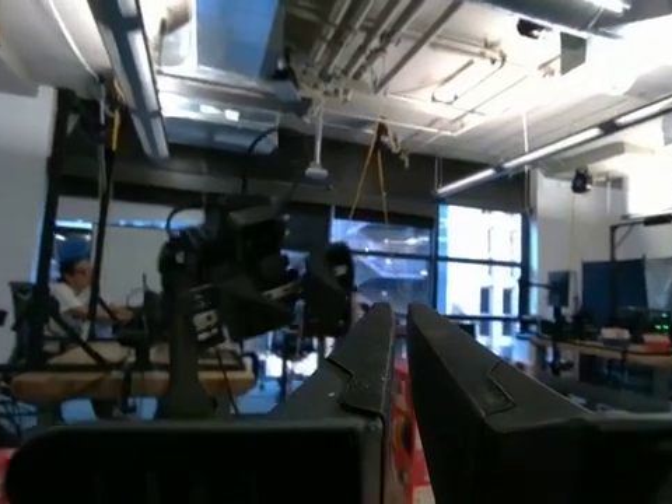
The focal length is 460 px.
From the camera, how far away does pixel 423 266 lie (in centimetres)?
435.5

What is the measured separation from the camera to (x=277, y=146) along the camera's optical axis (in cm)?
429.3

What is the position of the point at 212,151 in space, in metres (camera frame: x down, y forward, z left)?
(-0.880, 4.108, 1.080)

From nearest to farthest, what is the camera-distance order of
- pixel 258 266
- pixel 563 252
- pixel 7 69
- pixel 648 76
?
pixel 258 266
pixel 648 76
pixel 7 69
pixel 563 252

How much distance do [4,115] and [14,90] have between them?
20.1 cm

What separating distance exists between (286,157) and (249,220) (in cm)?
394.7

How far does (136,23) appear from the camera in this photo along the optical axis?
2.151 meters

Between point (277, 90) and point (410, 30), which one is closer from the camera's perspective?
point (410, 30)

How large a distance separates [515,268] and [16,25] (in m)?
4.252

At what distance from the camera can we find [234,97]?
136.64 inches

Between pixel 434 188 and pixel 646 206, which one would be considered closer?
pixel 646 206

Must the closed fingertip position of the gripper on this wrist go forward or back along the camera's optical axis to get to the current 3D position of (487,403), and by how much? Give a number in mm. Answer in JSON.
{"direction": "back", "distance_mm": 47}

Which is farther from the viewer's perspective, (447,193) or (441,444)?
(447,193)

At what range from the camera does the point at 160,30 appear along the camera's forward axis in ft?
10.198

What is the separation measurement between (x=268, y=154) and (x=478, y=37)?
7.024ft

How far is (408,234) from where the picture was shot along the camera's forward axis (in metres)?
4.395

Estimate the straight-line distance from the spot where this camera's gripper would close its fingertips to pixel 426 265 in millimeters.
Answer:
4333

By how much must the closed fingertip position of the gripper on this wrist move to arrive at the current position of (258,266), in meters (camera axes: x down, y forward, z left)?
(-0.002, 0.360, 0.095)

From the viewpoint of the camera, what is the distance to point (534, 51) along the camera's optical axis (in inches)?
111.88

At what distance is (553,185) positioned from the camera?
4.167 meters

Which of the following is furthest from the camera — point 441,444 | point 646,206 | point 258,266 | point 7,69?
point 646,206

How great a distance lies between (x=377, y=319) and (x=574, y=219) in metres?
4.563

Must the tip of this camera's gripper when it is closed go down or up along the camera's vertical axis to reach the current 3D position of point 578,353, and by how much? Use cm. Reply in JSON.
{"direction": "down", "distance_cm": 16.4}

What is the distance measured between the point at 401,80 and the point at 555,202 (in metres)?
1.915

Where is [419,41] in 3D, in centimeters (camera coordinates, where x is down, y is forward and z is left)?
(-136.1, 291.0, -54.0)

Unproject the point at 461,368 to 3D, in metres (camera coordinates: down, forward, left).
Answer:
(0.019, 0.072, -0.020)

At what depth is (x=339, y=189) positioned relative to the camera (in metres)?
4.394
